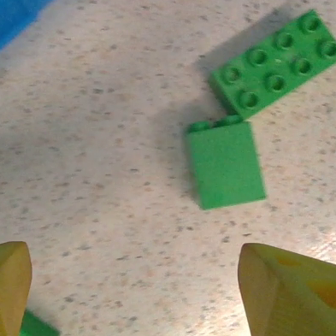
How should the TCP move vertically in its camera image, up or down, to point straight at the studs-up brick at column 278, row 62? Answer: up
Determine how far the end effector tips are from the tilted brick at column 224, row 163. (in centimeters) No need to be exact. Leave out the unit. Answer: 8
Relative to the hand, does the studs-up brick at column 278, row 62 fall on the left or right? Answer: right
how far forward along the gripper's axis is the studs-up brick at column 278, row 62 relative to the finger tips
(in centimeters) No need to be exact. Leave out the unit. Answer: 11
